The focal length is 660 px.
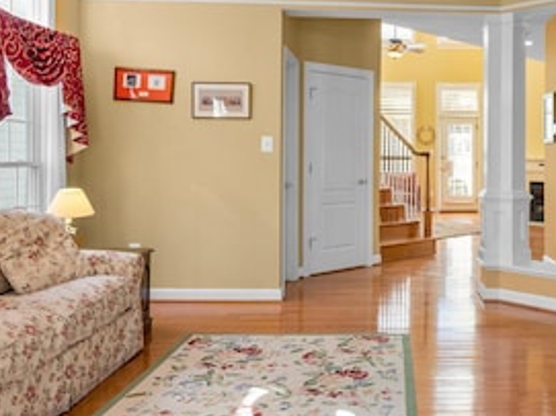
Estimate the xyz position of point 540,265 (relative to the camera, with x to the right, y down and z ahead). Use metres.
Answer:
(2.20, 0.49, 5.28)

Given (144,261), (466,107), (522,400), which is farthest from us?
(466,107)

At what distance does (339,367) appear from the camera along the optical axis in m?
3.95

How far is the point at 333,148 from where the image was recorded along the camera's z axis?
7.17 m

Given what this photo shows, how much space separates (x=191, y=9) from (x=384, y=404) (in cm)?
370

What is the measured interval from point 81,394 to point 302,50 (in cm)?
424

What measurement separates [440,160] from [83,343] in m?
10.3

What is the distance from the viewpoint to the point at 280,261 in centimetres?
572

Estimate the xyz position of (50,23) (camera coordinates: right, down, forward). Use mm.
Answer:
(-1631, -1384, 5267)

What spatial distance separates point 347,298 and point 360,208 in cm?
178

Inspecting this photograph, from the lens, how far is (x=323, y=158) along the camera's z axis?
709 centimetres

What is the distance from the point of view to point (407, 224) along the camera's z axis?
27.2 feet

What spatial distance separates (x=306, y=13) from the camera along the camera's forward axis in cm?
563

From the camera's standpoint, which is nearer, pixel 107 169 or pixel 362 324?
pixel 362 324

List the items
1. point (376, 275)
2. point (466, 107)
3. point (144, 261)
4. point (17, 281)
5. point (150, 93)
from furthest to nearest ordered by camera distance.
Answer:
point (466, 107) → point (376, 275) → point (150, 93) → point (144, 261) → point (17, 281)

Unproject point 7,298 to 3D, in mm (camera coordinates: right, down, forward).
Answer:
(-1328, 442, 3788)

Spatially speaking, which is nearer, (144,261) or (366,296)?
(144,261)

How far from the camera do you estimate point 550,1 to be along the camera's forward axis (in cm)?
495

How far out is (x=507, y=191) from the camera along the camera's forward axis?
5.38 m

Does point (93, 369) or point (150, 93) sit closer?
point (93, 369)

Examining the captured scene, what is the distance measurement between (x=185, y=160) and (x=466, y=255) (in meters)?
4.05

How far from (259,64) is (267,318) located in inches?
81.4

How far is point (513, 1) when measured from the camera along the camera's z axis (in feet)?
17.1
